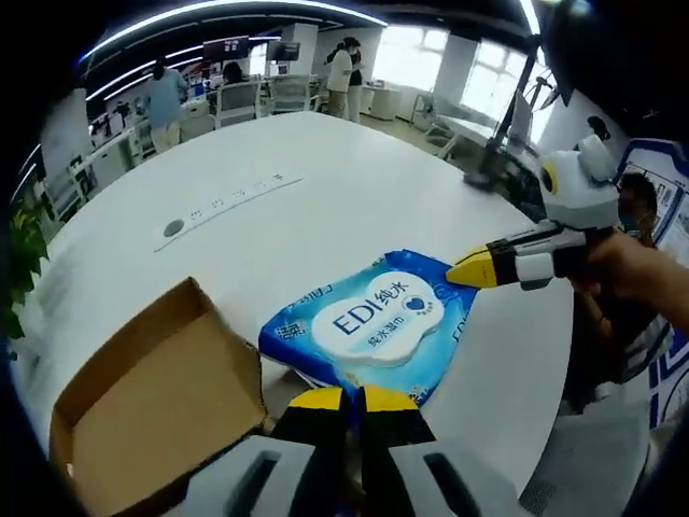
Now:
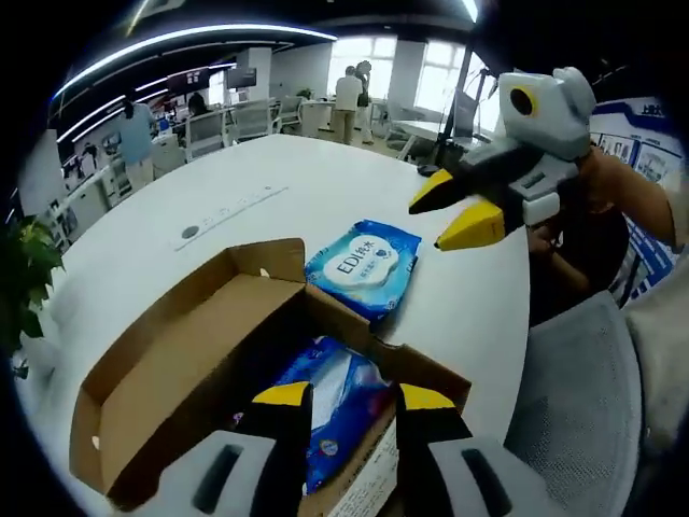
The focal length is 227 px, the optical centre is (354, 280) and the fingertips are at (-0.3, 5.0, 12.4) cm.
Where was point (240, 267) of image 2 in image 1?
[205, 306]
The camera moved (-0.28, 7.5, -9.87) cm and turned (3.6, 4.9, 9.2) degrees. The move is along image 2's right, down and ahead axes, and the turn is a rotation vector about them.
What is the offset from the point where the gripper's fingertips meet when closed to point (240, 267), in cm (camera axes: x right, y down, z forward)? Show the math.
Match in image 1: (205, 306)
Lens distortion: too large to triangulate
Depth: about 26.4 cm
Right of the camera: about -14.6 cm
Down from the camera: about -1.6 cm
Offset = (right, down, depth) - fingertips = (-14.6, -1.6, 26.4) - (-0.3, 5.0, 12.4) = (-14.3, -6.6, 14.0) cm
Between the fingers? no
